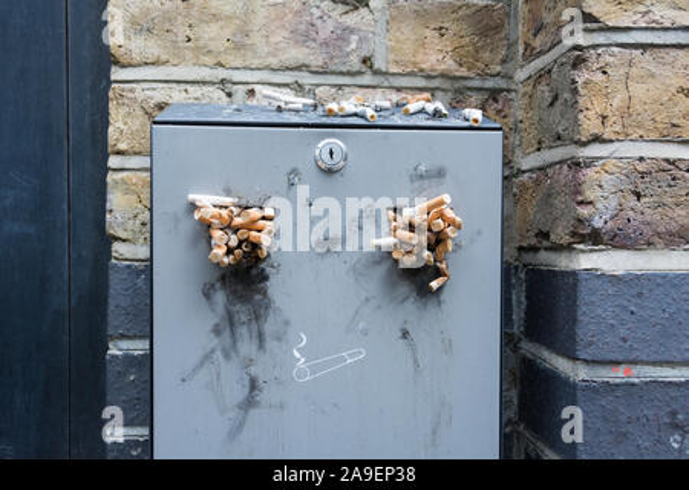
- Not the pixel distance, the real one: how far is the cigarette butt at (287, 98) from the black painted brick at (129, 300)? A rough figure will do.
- 0.24 m
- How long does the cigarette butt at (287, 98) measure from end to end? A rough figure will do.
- 0.05 m
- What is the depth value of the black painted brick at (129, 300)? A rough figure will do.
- 0.75 m
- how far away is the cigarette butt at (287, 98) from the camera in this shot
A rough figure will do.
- 0.67 m
